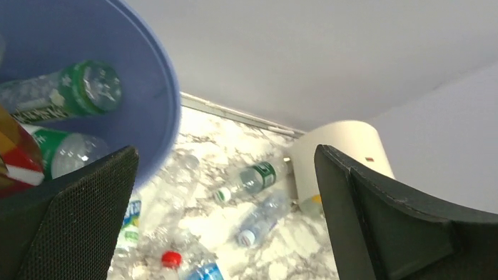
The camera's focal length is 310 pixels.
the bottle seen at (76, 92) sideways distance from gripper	left 16.9 centimeters
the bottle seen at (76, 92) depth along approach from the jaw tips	15.1 centimeters
